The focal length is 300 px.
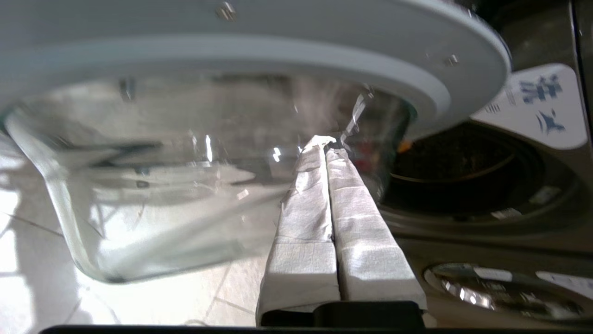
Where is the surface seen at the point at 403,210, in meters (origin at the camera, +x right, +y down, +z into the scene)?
(0.315, 0.119, 0.890)

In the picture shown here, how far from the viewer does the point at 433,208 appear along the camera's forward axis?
842 mm

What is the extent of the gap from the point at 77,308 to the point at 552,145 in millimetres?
997

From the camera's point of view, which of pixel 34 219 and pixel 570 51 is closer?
pixel 570 51

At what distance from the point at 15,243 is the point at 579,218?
3.925 ft

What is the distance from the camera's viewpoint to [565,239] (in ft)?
2.283

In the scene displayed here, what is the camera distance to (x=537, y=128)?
0.420 metres

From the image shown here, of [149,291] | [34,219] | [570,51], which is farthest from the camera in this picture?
[149,291]

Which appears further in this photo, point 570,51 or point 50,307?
point 50,307

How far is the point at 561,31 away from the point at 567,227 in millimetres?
547

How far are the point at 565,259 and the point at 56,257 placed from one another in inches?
48.20

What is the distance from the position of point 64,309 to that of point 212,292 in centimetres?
37.0

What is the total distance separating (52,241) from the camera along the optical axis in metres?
0.700

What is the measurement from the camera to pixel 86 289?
735 mm

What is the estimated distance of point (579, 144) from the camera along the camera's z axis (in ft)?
1.376

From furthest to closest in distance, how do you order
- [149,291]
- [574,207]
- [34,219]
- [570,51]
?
[149,291] → [34,219] → [574,207] → [570,51]

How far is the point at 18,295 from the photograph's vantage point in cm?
65.8

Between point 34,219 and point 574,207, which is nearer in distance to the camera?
point 574,207

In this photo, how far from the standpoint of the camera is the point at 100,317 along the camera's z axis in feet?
2.445

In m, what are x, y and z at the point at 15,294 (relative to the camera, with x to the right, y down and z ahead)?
(-0.606, 0.269, 0.655)

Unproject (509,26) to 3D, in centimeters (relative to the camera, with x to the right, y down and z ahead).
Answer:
(23.6, -15.9, 33.4)

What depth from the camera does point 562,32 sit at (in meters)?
0.316
